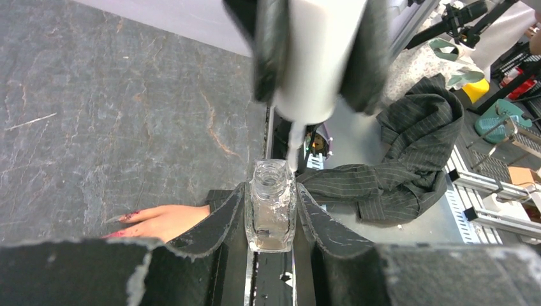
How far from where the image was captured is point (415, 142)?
0.67 meters

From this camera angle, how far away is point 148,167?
46.2 cm

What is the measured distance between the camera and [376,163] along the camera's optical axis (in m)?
0.66

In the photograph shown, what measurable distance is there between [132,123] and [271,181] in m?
0.47

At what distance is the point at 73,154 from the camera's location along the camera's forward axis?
43.3 centimetres

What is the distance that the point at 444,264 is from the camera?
0.106 feet

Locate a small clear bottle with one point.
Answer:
(270, 207)

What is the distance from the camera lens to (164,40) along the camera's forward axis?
0.68 meters

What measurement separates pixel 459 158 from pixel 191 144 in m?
0.72

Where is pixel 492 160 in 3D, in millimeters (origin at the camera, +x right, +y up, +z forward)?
(1847, -56, 2314)

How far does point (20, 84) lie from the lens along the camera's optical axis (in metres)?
0.47

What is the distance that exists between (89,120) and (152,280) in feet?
1.79

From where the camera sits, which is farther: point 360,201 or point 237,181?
point 360,201

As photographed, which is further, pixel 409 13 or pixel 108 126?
pixel 409 13

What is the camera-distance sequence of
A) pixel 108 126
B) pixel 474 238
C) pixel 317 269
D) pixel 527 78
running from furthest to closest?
pixel 527 78 → pixel 474 238 → pixel 108 126 → pixel 317 269

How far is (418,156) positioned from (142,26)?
0.75m

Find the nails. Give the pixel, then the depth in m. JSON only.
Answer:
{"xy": [127, 217], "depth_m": 0.387}

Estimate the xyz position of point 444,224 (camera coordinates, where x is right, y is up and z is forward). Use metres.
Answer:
(0.385, -0.160, 0.620)

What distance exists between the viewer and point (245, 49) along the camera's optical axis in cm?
77.1
